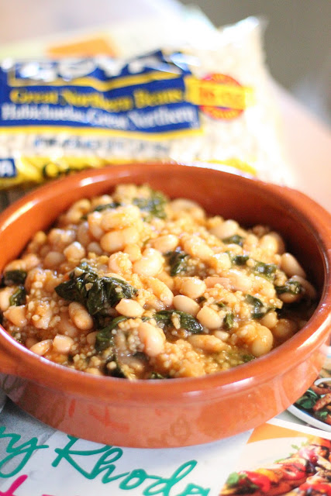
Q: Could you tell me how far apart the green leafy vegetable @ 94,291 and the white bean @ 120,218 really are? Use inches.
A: 1.6 inches.
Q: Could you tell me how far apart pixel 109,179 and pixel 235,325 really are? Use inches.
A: 4.3 inches.
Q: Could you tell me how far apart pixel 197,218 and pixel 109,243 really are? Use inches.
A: 2.4 inches.
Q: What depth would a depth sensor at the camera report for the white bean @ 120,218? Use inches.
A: 13.4 inches.
